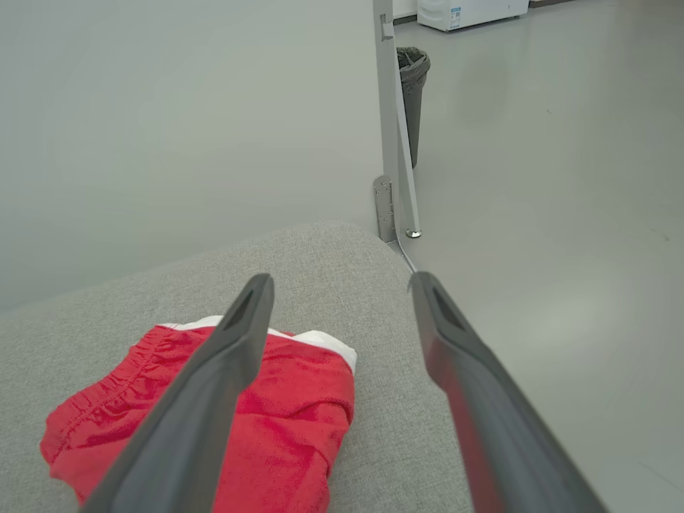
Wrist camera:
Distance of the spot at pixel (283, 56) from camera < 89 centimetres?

Yes.

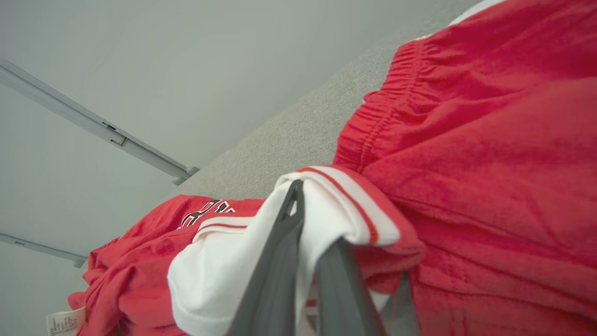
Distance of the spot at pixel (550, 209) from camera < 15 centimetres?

Yes.

